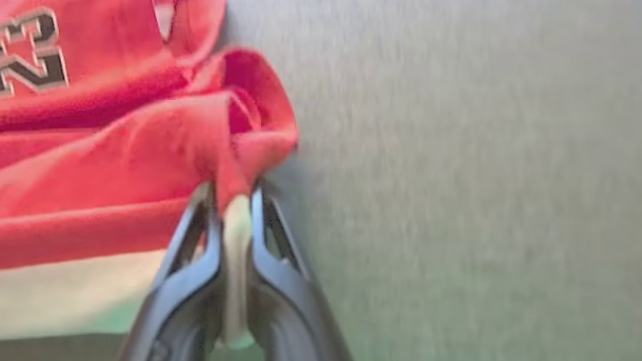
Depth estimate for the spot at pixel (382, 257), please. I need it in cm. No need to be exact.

Approximately 16 centimetres.

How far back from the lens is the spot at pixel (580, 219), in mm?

About 167 millimetres from the camera.

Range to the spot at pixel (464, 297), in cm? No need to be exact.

The spot at pixel (464, 297) sits about 15 centimetres away.

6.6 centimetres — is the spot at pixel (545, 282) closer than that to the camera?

nope

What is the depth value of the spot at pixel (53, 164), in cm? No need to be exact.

It's about 14 centimetres away.

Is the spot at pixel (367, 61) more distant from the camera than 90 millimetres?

yep

